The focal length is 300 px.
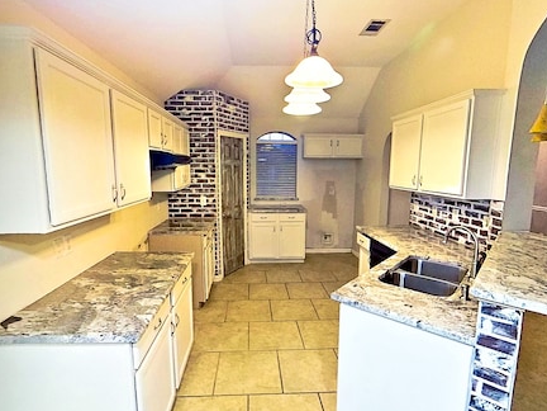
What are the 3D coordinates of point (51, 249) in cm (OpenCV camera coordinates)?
(-137, 27, 181)

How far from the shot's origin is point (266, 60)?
4.18 metres

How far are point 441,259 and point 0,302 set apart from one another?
9.57 ft

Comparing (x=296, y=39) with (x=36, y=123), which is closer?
(x=36, y=123)

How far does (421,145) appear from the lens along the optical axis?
9.93 ft

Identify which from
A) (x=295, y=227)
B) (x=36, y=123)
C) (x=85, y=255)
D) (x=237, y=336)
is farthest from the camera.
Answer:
(x=295, y=227)

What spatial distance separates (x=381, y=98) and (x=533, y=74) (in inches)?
99.3

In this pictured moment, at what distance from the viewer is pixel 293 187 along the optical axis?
19.6 feet

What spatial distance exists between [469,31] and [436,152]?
1087 mm

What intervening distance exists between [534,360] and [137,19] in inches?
171

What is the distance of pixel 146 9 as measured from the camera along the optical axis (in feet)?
7.15

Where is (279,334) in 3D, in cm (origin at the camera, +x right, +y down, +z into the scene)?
(5, 132, 315)

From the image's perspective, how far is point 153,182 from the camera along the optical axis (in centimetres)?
346

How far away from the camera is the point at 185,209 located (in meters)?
4.42

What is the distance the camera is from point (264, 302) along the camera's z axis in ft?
12.7

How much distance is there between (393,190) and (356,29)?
2.34 m

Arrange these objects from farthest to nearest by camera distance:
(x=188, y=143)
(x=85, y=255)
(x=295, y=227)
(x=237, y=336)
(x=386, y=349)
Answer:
(x=295, y=227)
(x=188, y=143)
(x=237, y=336)
(x=85, y=255)
(x=386, y=349)

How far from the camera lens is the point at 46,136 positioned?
1294mm

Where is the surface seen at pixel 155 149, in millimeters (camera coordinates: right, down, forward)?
(-1109, -523, 2779)

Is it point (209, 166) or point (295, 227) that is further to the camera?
point (295, 227)

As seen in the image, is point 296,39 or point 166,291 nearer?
point 166,291

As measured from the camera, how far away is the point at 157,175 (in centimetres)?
350

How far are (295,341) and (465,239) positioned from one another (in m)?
1.87
